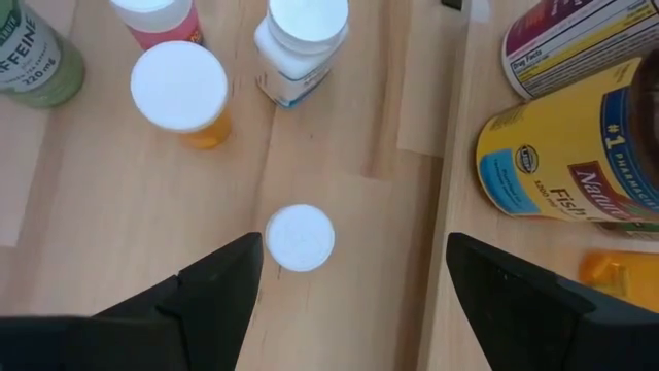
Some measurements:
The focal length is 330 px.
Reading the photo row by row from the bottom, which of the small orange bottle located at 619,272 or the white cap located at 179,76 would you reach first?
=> the small orange bottle
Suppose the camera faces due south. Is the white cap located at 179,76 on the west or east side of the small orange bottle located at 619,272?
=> east
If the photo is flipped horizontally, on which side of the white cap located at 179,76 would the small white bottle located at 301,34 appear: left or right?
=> left
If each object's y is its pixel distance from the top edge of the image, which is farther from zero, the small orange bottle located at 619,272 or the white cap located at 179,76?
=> the small orange bottle
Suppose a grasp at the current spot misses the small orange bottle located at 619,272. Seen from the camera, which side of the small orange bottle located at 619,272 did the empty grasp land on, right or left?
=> left
